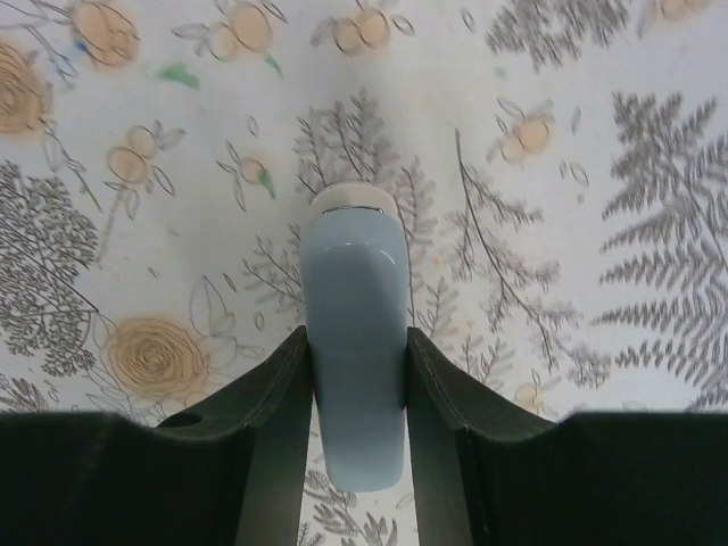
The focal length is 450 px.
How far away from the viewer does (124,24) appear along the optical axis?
0.432 ft

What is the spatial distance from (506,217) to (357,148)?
0.057 m

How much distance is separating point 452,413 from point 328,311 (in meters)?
0.049

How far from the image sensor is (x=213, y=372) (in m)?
0.182

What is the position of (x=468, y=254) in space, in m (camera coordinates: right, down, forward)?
(0.037, -0.009, 0.162)

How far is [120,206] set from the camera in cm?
15.4

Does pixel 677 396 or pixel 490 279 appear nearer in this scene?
pixel 490 279

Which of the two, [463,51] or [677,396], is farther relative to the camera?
[677,396]

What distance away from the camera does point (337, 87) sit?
0.457 feet

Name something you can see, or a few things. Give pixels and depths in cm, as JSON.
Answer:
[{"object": "light-blue stapler", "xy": [355, 341], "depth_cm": 12.1}]

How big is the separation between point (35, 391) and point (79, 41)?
140 millimetres

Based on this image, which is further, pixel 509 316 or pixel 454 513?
pixel 509 316

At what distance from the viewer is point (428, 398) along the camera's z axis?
0.086 metres

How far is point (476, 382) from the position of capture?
0.095 metres

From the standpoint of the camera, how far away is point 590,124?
0.473 feet

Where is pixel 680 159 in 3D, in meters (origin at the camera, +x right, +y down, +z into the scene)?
(0.107, -0.040, 0.149)

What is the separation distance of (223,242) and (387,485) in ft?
0.328

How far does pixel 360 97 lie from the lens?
141mm
